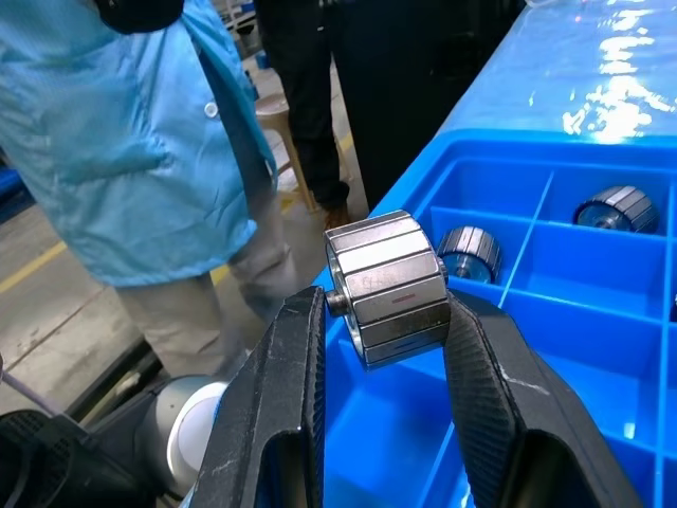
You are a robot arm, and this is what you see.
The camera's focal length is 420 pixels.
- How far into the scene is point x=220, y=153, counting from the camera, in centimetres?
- Looks like 57.5 centimetres.
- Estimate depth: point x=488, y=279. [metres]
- The camera is 0.199 metres from point x=488, y=279.
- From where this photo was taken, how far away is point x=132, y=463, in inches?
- Roughly 12.5 inches from the viewpoint.
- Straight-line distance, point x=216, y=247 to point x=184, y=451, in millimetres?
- Straight line: 354 millimetres.
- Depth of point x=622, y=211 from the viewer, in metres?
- Maybe 0.198 metres.
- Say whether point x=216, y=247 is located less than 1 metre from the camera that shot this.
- yes
